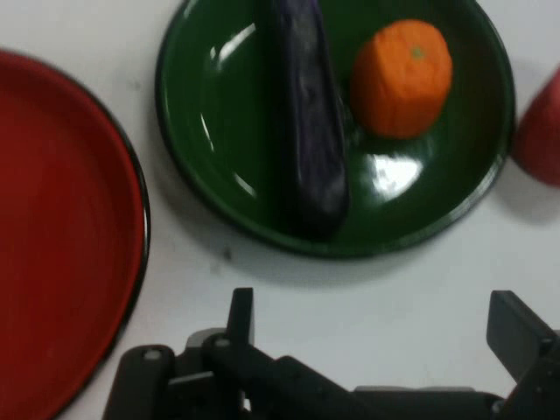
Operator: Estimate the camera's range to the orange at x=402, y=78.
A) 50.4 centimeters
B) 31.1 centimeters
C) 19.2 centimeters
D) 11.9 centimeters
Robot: B
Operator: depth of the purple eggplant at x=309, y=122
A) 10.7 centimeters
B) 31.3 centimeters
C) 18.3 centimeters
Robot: B
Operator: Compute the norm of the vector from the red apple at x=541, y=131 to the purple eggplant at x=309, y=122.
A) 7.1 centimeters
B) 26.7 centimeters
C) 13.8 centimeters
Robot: C
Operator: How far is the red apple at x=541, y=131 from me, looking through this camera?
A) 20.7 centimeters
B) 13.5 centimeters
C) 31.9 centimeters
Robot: C
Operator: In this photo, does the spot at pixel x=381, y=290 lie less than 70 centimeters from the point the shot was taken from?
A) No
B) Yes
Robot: B
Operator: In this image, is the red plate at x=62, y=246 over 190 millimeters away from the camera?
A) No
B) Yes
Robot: B
